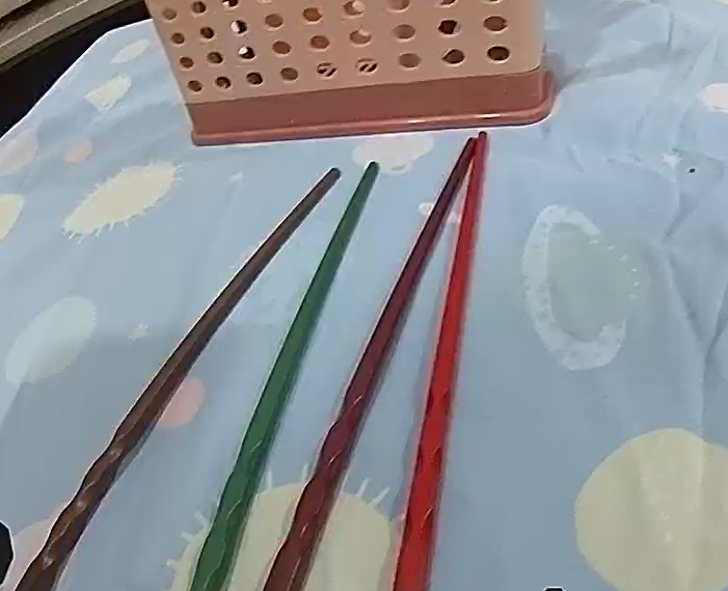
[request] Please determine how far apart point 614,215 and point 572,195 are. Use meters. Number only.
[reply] 0.020
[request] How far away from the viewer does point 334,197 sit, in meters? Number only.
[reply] 0.261
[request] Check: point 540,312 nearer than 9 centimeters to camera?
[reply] no
